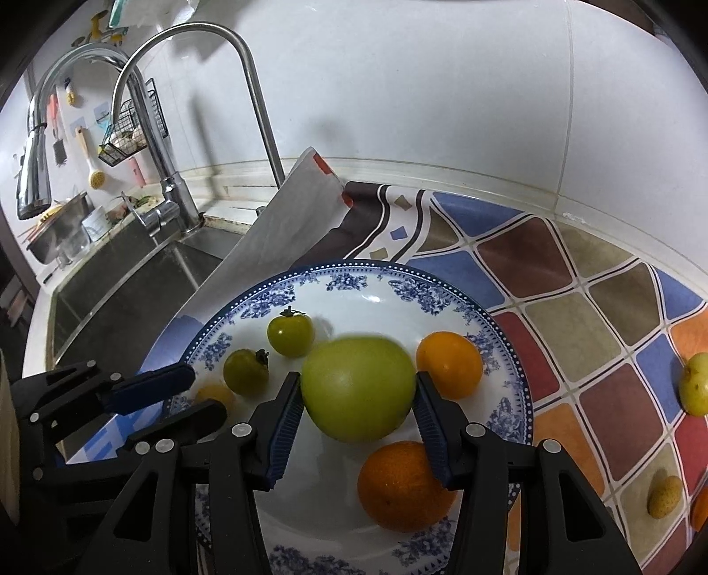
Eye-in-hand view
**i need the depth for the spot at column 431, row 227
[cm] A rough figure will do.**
23 cm from the camera.

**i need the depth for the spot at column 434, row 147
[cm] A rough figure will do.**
21 cm from the camera.

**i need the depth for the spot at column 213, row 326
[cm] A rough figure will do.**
18 cm from the camera.

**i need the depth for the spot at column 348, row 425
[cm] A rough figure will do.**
10 cm from the camera.

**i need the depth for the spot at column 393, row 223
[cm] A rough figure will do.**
25 cm from the camera.

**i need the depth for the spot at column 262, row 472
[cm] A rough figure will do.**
6 cm from the camera.

